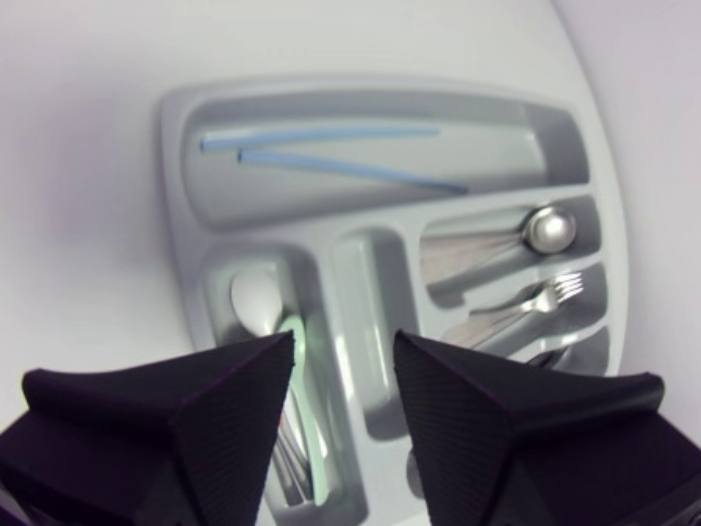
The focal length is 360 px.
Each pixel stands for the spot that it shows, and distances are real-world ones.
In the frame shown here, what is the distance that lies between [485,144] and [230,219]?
226mm

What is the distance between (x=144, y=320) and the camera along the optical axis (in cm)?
17.2

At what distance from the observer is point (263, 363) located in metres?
0.101

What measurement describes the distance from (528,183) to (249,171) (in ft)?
0.851

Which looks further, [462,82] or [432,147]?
[462,82]

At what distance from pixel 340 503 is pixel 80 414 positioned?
7.99 inches

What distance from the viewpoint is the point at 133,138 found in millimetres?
170

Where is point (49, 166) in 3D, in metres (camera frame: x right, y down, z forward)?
(-0.175, -0.053, 0.146)

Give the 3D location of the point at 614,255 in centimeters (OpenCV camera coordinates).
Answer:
(37.6, -0.5, 40.7)

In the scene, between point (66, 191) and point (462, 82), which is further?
point (462, 82)

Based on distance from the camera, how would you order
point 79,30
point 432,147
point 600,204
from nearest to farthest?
point 79,30
point 432,147
point 600,204

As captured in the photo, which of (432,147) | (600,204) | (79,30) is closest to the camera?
(79,30)

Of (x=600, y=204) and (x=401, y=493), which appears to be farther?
(x=600, y=204)

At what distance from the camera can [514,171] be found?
0.303 m

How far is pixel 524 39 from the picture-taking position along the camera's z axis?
346 mm

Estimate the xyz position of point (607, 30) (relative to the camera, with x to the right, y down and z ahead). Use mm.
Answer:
(416, -366, 364)

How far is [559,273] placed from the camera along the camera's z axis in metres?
0.269

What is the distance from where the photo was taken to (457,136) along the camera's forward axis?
0.896ft

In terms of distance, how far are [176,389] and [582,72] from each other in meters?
0.627

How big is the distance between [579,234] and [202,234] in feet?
1.069

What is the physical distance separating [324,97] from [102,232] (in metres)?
0.148

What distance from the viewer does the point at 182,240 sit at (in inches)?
6.05

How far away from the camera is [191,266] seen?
0.509 ft
